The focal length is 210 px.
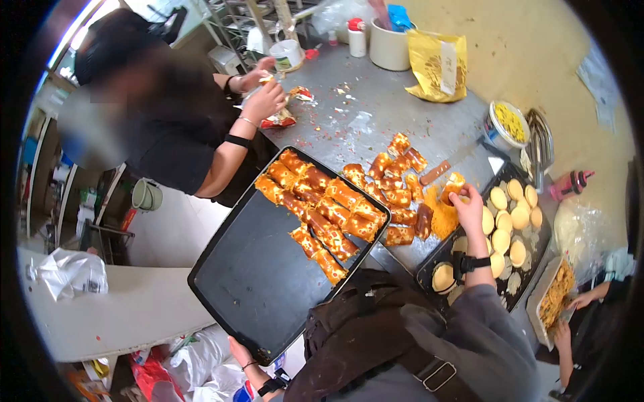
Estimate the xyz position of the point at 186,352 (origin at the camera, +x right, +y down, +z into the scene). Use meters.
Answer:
(-0.671, 0.692, 0.616)

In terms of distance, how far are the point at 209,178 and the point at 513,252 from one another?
3.059 feet

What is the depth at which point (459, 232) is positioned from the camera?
51.7 centimetres

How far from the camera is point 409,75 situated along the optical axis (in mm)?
685

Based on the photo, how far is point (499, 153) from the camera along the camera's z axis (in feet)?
1.855

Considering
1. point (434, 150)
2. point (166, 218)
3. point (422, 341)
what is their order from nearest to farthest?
point (422, 341) → point (434, 150) → point (166, 218)

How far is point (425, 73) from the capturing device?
0.543m

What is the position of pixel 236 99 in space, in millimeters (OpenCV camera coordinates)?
(-310, -366, 582)

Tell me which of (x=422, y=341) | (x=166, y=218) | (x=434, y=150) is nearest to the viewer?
(x=422, y=341)

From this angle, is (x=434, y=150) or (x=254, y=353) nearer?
(x=254, y=353)

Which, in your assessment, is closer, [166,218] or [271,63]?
[271,63]

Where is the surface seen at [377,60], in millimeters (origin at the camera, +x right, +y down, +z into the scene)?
(214, -634, 710)

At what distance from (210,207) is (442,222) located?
5.908 ft

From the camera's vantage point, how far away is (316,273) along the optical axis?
1.782 ft

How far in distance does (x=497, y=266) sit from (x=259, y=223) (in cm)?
77.3

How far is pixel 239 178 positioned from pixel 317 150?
27.9 cm

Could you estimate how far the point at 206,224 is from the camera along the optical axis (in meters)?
1.666

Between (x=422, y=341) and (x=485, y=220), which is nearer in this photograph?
(x=422, y=341)

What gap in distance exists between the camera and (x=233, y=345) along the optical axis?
44.0 centimetres

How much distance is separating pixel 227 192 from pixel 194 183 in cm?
22.9

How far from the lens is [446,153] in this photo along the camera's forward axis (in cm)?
59.5

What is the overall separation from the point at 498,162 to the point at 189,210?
7.127ft

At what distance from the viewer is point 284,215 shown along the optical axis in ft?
1.980
